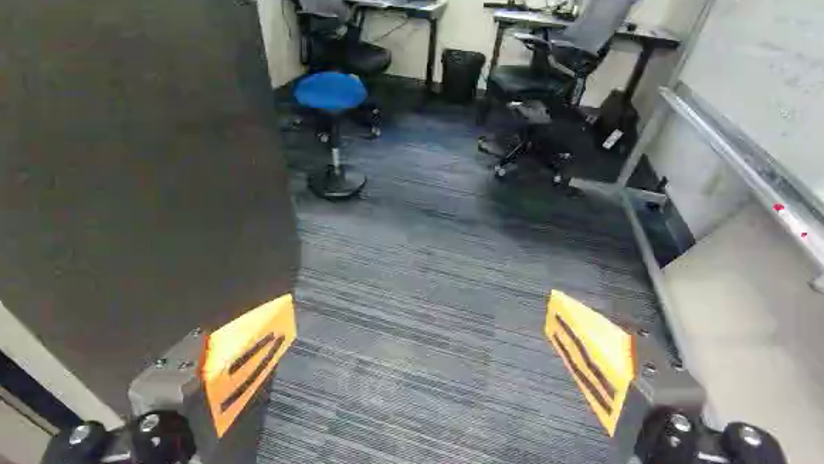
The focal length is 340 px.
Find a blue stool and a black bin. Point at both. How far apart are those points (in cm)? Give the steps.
Blue stool: at (326, 92), depth ≈ 149.3 cm
Black bin: at (463, 67), depth ≈ 285.9 cm
Difference in the image plane ≈ 108.6 cm
Depth difference = 285.9 − 149.3 = 136.6 cm
Total distance = √(difference in the image plane² + depth difference²) = √(108.6² + 136.6²) = 174.5 cm
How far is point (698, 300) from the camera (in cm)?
121.1
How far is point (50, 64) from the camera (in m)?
0.306
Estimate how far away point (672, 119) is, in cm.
205.8
